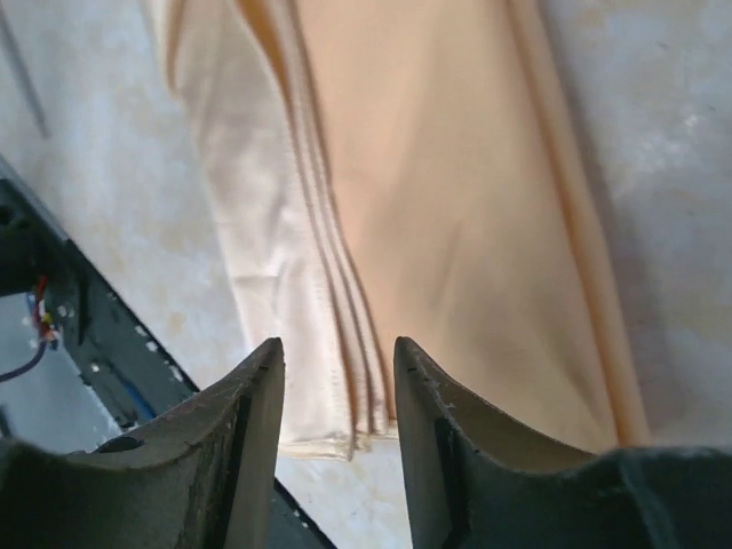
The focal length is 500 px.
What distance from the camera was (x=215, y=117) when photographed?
236 millimetres

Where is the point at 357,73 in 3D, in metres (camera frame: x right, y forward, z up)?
(-0.003, 0.176, 0.072)

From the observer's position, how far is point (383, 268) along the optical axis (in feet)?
0.616

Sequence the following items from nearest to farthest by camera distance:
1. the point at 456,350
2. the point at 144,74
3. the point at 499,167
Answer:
the point at 499,167 → the point at 456,350 → the point at 144,74

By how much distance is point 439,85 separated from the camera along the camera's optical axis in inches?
6.16

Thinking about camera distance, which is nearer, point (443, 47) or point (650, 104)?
point (650, 104)

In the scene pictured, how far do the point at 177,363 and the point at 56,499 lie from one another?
30.7 centimetres

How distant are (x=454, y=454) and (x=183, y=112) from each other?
238 mm

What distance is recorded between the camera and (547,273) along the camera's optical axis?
14.1 centimetres

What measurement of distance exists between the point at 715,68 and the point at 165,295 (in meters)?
0.293

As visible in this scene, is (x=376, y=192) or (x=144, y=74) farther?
(x=144, y=74)

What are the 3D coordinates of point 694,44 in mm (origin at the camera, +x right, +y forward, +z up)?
(75, 113, 52)

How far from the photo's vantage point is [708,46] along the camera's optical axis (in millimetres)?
112

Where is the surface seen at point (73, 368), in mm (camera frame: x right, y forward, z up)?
(-274, 453, -88)

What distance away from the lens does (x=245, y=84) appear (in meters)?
0.216

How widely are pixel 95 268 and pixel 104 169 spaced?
0.089 meters

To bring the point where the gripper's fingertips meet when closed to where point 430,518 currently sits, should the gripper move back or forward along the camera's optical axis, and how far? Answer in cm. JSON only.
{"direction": "back", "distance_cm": 7.2}

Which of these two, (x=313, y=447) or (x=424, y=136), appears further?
(x=313, y=447)

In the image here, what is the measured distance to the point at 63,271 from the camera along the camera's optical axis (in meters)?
0.397

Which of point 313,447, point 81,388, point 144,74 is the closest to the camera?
point 313,447

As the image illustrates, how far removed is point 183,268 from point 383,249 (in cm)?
15.3

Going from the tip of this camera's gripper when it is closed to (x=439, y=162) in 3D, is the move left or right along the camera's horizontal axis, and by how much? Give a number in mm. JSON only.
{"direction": "right", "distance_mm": 32}

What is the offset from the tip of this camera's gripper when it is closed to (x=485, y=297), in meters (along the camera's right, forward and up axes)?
(0.046, 0.012, 0.014)

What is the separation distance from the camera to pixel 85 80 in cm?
32.0

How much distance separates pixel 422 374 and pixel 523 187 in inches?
2.65

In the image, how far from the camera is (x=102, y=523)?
40mm

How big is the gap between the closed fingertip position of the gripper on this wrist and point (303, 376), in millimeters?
88
